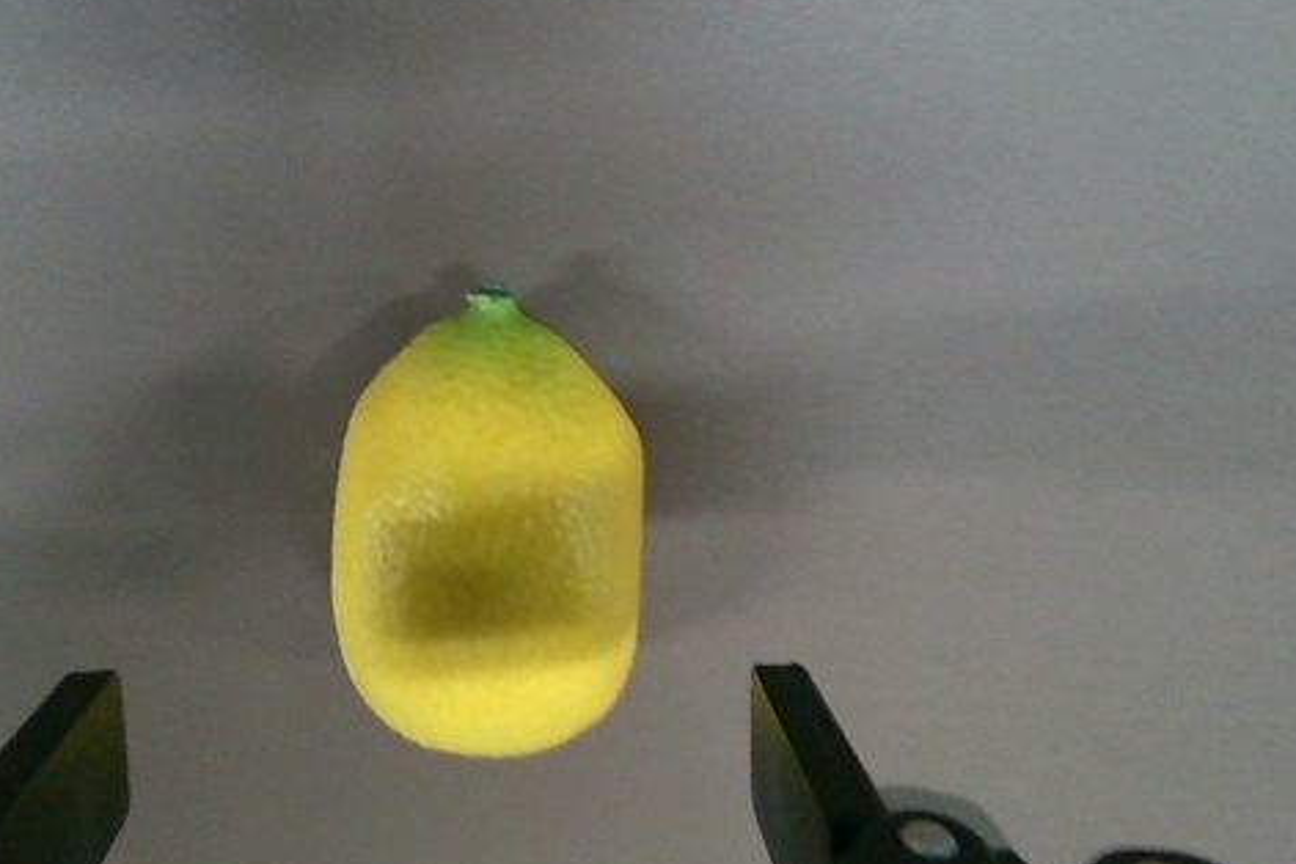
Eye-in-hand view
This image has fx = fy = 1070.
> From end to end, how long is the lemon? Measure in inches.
Judging from the image, the lemon is about 3.5 inches long.
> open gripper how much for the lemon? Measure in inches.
From the image, the width of the lemon is estimated at 2.2 inches.
